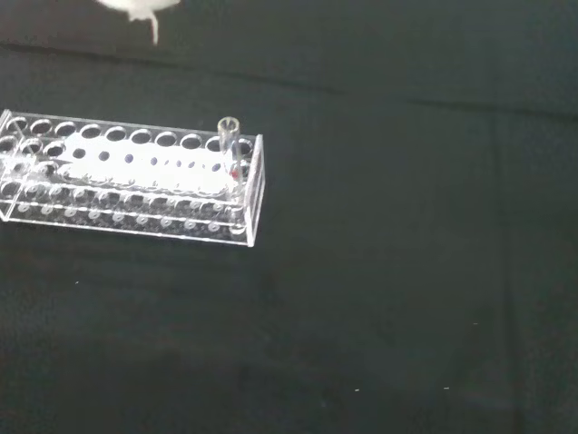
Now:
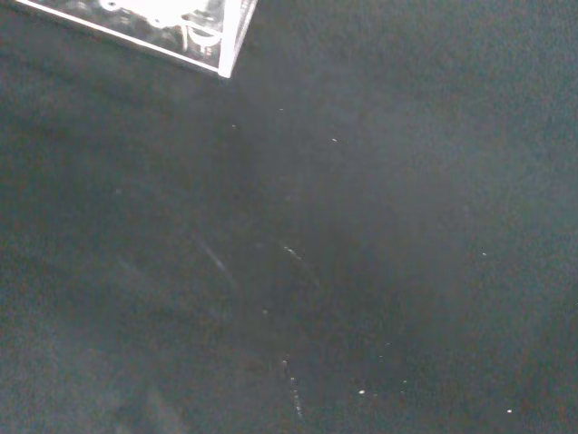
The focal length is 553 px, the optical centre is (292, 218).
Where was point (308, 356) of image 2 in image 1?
[321, 379]
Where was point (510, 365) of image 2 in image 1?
[439, 366]
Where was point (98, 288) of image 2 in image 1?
[203, 361]
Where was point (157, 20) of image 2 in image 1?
[213, 227]
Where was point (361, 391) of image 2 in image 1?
[354, 393]
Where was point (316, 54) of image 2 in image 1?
[296, 225]
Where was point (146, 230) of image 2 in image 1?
[223, 328]
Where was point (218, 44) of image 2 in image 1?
[245, 231]
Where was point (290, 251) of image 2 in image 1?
[300, 325]
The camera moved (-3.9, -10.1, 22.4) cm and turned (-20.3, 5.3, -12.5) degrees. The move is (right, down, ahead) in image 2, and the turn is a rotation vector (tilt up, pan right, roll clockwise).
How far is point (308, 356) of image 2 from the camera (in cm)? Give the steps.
In image 1: (321, 379)
Lens distortion: small
Corrected for the turn = (321, 379) rotated by (20.3, -5.3, 12.5) degrees = (256, 177)
Shift in y = 177 − 356 = -179 px
Pixels from centre = 177 − 218 = -41 px
Depth = (focal length × move down − pixels from centre × move ahead) / shift = (553 × (-10.1) − (-41) × 22.4) / (-179) = (-5585.3 − (-918.4)) / (-179) = -4666.9 / (-179) = 26.1 cm
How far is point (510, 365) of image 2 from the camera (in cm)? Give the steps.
In image 1: (439, 366)
Lens distortion: small
Corrected for the turn = (439, 366) rotated by (20.3, -5.3, 12.5) degrees = (368, 188)
Shift in y = 188 − 365 = -177 px
Pixels from centre = 188 − 218 = -30 px
Depth = (focal length × move down − pixels from centre × move ahead) / shift = (553 × (-10.1) − (-30) × 22.4) / (-177) = (-5585.3 − (-672)) / (-177) = -4913.3 / (-177) = 27.8 cm
